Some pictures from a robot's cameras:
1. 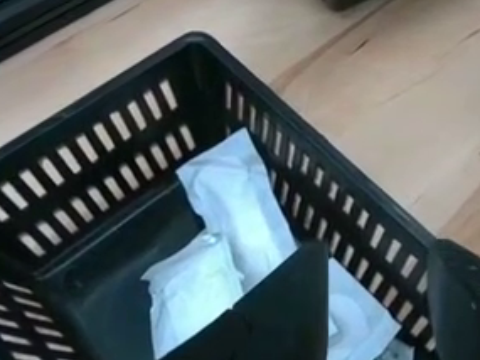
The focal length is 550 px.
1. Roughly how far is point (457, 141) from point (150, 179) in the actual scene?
13.2 cm
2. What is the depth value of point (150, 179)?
22.8 cm
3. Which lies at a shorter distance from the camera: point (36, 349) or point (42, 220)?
point (36, 349)
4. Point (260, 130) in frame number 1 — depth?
19.8 cm
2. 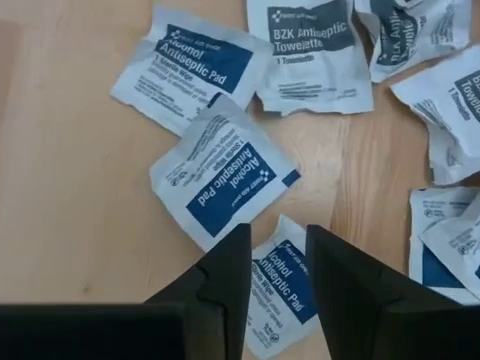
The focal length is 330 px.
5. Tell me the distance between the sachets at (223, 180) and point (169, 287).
7.0 cm
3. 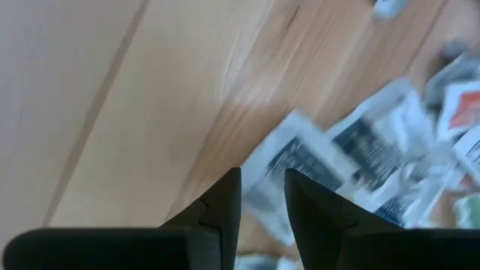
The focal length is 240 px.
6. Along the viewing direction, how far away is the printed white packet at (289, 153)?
11.9 cm
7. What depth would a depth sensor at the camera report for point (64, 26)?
9.0 cm
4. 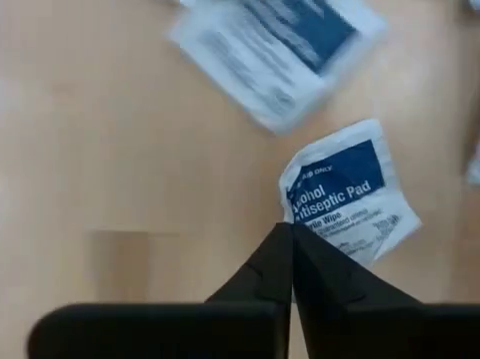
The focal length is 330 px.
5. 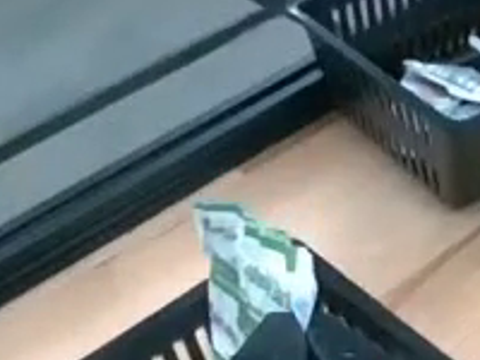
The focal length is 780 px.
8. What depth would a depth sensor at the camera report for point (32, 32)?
237.2 cm
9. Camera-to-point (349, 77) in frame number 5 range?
31.2 cm
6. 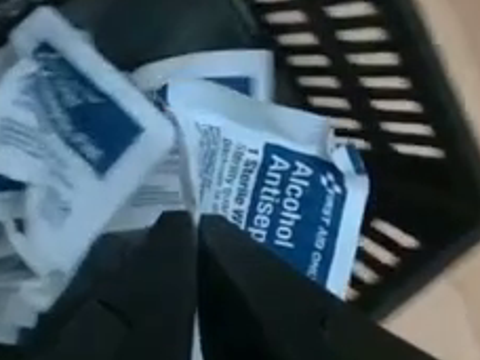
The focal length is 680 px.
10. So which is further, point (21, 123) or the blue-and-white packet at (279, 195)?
the blue-and-white packet at (279, 195)
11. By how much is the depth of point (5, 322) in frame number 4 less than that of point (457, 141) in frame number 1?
9.8 cm
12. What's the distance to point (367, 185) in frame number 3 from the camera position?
13.0 cm
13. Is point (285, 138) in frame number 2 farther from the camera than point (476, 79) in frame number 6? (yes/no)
no
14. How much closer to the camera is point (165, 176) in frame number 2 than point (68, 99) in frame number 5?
191.7 cm
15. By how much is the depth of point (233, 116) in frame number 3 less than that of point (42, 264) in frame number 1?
10.6 cm
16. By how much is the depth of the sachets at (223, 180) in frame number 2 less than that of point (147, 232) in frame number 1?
9.3 cm
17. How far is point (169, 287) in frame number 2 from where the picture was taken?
6.5 cm
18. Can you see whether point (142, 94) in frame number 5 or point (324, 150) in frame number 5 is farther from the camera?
point (142, 94) in frame number 5
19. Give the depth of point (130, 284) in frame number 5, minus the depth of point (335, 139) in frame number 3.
16.9 cm
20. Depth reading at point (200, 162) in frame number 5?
32.5 cm
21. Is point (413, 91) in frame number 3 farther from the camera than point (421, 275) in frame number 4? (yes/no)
yes
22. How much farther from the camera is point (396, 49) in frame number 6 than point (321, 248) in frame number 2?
7.3 cm
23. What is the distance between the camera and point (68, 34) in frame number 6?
14.8 cm
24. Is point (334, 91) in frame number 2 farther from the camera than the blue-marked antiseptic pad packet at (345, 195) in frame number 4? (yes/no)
yes
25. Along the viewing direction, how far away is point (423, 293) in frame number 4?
10.7 cm
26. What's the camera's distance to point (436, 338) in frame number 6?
23.4 cm
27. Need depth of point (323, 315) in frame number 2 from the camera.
8.7 cm
